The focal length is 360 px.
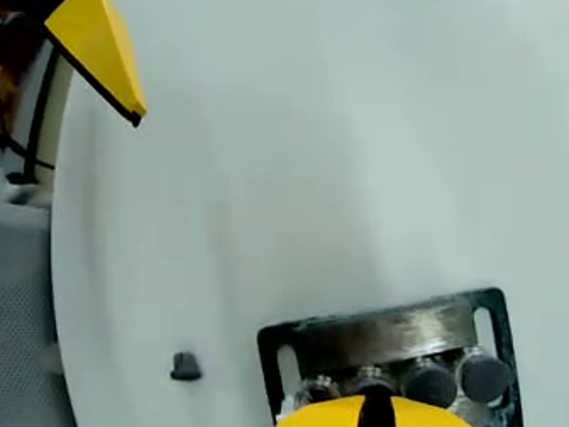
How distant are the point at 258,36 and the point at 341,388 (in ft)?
0.79

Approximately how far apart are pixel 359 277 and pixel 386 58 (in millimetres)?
146

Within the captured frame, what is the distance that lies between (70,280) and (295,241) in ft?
0.59

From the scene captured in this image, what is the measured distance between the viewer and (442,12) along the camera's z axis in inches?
8.74

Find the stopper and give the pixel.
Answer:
[187, 366]

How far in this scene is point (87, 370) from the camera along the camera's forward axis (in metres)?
0.22

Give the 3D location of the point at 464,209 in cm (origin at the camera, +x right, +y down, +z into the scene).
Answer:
(10.1, -0.3, 18.5)

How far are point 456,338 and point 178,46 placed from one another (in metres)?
0.28

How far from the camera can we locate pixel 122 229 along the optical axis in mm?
236

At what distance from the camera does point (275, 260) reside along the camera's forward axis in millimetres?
204

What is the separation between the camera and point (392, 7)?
232 mm

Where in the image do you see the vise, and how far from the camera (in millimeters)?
[383, 324], 141 millimeters

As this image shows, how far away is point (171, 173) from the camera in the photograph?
0.773 ft

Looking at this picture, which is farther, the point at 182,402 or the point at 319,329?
the point at 182,402

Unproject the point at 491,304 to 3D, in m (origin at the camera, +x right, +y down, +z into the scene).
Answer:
(0.109, 0.049, 0.164)

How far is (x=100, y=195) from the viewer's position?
0.815ft

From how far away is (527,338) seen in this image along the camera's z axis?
15.8cm

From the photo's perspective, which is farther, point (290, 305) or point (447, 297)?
point (290, 305)
